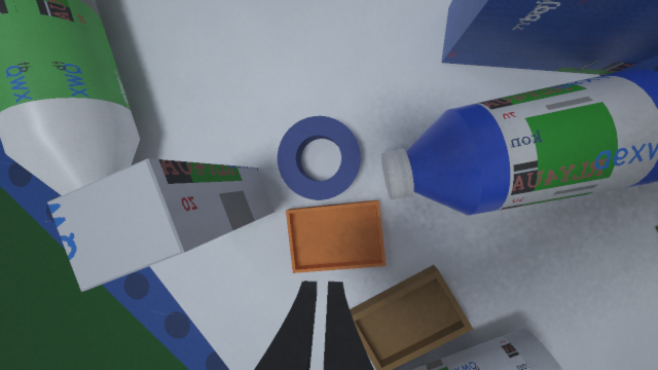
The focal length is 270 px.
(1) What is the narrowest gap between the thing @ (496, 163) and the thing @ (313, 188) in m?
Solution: 0.014
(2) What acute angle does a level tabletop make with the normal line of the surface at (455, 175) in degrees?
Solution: 52
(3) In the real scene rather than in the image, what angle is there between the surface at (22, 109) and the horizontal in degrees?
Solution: 11
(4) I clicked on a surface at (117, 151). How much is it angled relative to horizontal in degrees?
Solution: 86
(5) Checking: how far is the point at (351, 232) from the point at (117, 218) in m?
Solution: 0.143
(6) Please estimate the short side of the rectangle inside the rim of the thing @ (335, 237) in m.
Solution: 0.042
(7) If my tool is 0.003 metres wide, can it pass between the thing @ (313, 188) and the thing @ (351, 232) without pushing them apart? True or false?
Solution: True
